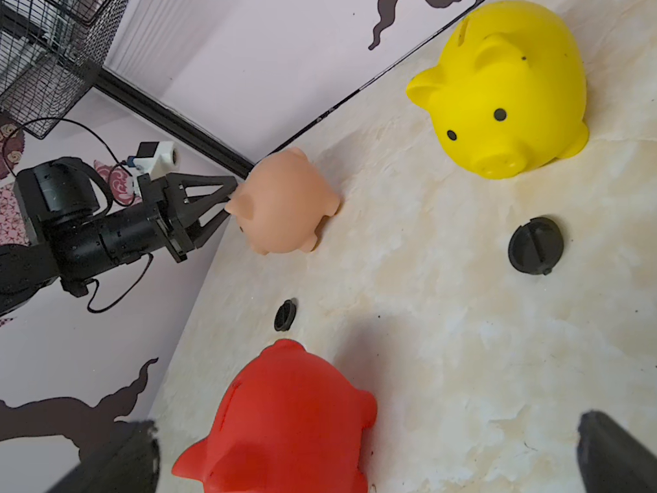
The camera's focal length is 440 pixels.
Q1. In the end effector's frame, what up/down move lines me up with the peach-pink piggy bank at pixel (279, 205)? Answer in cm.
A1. The up/down move of the end effector in its own frame that lines it up with the peach-pink piggy bank at pixel (279, 205) is 14.6cm down.

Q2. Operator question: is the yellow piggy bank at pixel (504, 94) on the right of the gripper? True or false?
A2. true

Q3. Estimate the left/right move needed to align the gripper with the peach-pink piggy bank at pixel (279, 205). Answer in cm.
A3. For the fingers to line up with the peach-pink piggy bank at pixel (279, 205), the hand should shift 10.2cm to the left.

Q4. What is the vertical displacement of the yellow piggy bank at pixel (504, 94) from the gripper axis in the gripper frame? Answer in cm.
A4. The gripper's vertical error to the yellow piggy bank at pixel (504, 94), expressed in its own frame, is 2.2cm up.

